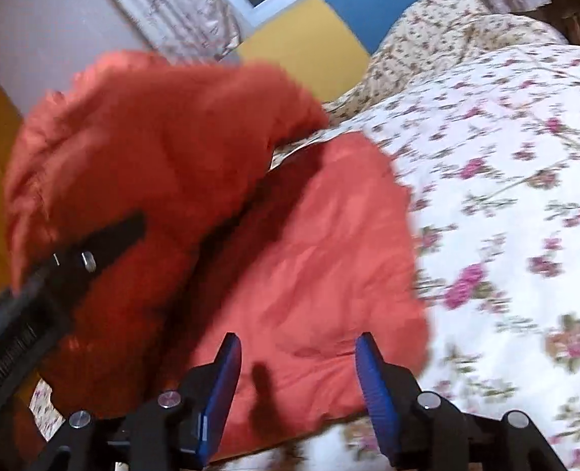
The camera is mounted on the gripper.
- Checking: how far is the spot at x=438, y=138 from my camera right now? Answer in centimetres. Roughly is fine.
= 29
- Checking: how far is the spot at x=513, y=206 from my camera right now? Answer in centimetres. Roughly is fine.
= 16
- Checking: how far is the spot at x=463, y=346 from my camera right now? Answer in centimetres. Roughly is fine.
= 12
